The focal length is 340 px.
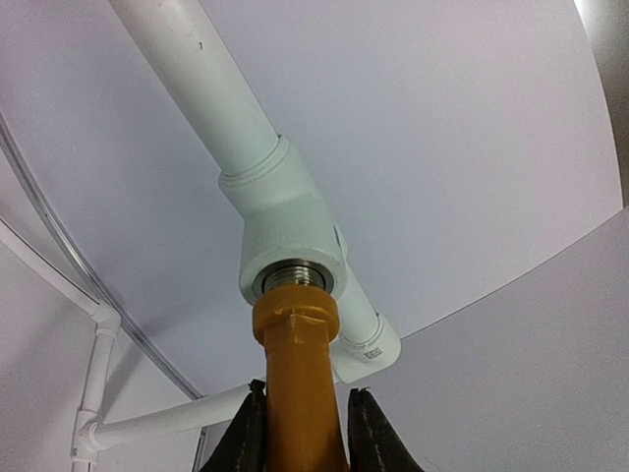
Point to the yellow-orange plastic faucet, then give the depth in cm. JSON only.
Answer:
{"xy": [295, 380], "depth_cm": 8.2}

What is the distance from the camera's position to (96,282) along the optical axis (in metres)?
0.495

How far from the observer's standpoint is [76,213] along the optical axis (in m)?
0.460

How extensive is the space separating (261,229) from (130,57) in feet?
1.375

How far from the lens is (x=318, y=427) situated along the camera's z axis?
0.073m

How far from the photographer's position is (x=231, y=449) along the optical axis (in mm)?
63

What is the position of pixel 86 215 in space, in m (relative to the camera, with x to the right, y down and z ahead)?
(-0.352, -0.033, 0.463)

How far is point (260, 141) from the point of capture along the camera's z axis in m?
0.120

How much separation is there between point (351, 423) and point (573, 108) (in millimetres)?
599

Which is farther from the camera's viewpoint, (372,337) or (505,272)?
(505,272)

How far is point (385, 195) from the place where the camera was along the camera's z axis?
461mm

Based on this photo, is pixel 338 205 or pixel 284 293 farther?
pixel 338 205

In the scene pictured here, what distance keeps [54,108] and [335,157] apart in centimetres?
43.6

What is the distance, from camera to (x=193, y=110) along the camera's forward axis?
0.349ft

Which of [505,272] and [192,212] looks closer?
[192,212]

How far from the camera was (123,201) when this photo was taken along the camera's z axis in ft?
1.499

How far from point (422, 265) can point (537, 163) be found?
25.3 centimetres

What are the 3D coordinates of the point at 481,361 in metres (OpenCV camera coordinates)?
(0.260, 0.186, 0.438)
